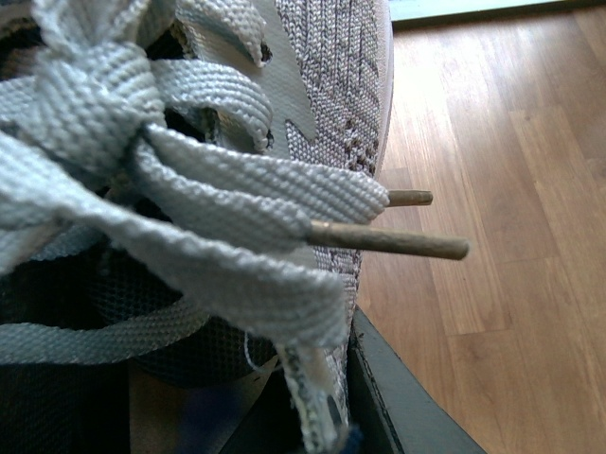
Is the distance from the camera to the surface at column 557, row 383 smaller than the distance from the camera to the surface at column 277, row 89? no
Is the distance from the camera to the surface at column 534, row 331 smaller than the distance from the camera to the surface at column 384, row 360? no
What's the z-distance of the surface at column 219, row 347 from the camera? 0.083 meters
